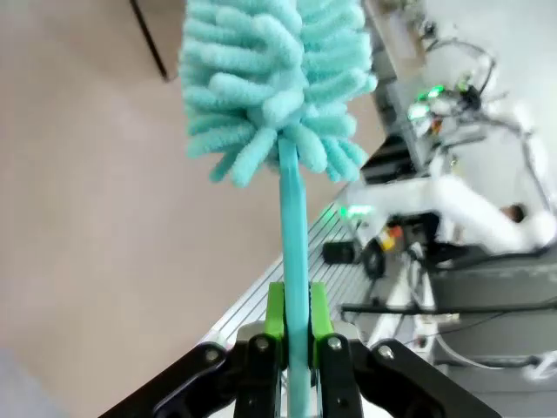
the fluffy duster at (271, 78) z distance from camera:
11.6 centimetres
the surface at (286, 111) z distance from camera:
11.6 centimetres
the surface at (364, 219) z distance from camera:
106.0 centimetres
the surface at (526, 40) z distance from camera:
209.8 centimetres
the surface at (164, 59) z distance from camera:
45.7 centimetres
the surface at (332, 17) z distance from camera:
11.3 centimetres
